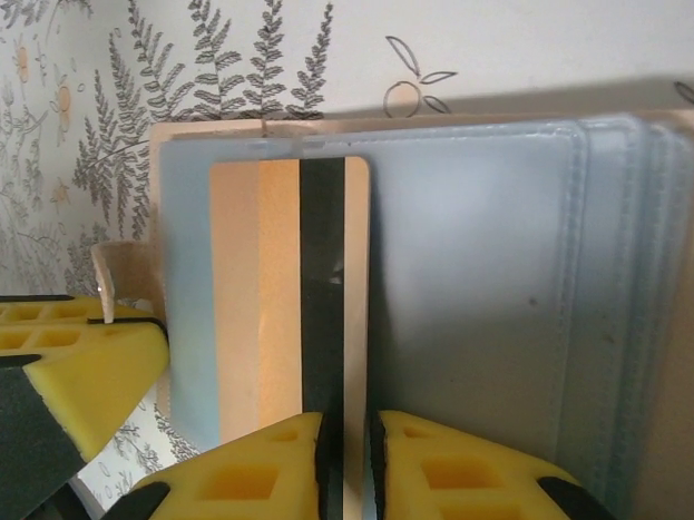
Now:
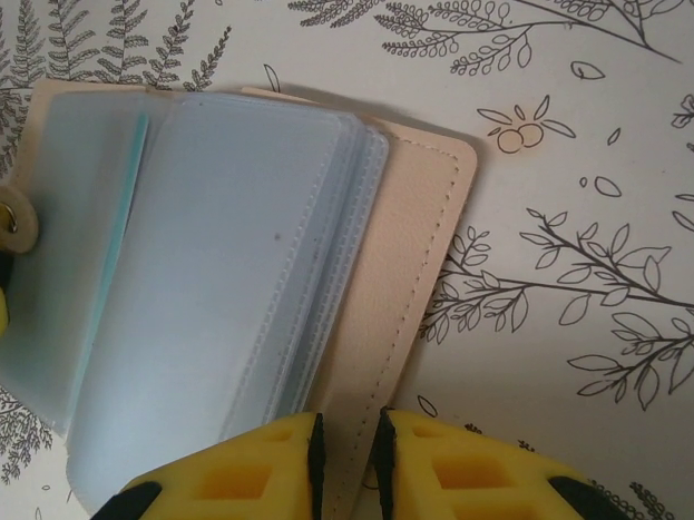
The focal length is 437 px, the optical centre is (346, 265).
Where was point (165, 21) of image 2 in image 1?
[252, 25]
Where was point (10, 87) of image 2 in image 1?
[124, 147]
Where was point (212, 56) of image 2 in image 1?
[317, 48]
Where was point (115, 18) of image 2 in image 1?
[199, 41]
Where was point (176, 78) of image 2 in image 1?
[282, 88]
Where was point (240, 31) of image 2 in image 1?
[344, 7]
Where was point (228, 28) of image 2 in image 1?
[329, 6]
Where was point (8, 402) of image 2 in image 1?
hidden
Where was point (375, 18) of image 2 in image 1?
out of view
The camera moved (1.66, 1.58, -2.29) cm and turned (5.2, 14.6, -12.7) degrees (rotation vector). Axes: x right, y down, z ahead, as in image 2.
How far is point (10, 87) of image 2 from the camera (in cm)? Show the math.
In image 1: (124, 147)
Lens distortion: small
With the camera's turn undone = (124, 147) rotated by (-5.2, -14.6, 12.7) degrees = (4, 106)
Disparity in y = 106 − 87 = 19 px
Pixels from centre = 106 − 265 = -159 px
Depth = (focal length × move down − pixels from centre × move ahead) / disparity = (437 × 1.58 − (-159) × (-2.29)) / 19 = (690.46 − 364.11) / 19 = 326.35 / 19 = 17.2 cm
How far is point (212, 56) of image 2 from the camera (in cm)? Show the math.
In image 1: (317, 48)
Lens distortion: small
With the camera's turn undone = (317, 48) rotated by (-5.2, -14.6, 12.7) degrees = (250, 75)
Disparity in x = 250 − 212 = 38 px
Pixels from centre = 250 − 346 = -96 px
Depth = (focal length × move right − pixels from centre × move ahead) / disparity = (437 × 1.66 − (-96) × (-2.29)) / 38 = (725.42 − 219.84) / 38 = 505.58 / 38 = 13.3 cm
